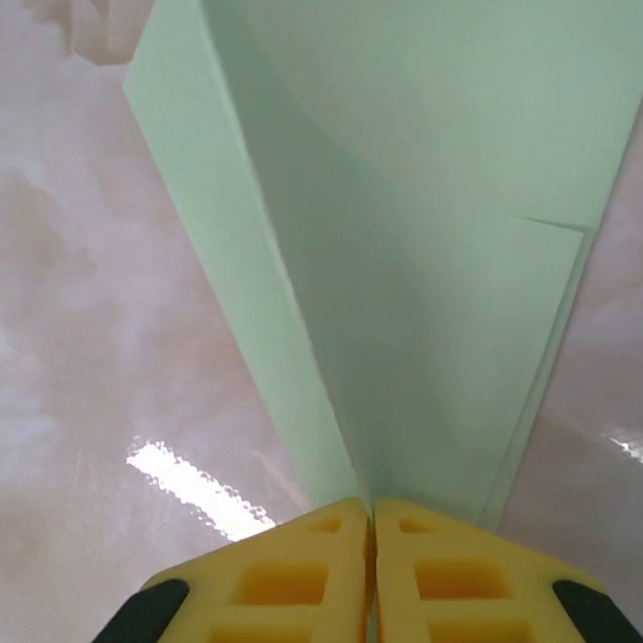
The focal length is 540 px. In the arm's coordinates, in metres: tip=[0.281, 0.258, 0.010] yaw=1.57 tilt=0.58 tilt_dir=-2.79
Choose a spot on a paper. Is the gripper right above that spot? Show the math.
Paper: pixel (412, 233)
Spot straight below the gripper: (377, 519)
Error right in the image ~ 0.008 m
Error up in the image ~ 0.050 m
Image right, in the arm's axes = (cos(yaw), sin(yaw)) = (cos(1.57), sin(1.57)) = (0.001, 1.000)
Image up, in the arm's axes = (-sin(yaw), cos(yaw)) = (-1.000, 0.001)
Move = error right * image right + error up * image up = 0.008 * (0.001, 1.000) + 0.050 * (-1.000, 0.001) = (-0.050, 0.008) m
Goal = tip + move = (0.281, 0.258) + (-0.050, 0.008) = (0.231, 0.266) m
Length of the move = sqrt((-0.050)**2 + 0.008**2) = 0.051 m
Lined up (within 0.02 m)? 0.051 >= 0.02, so no
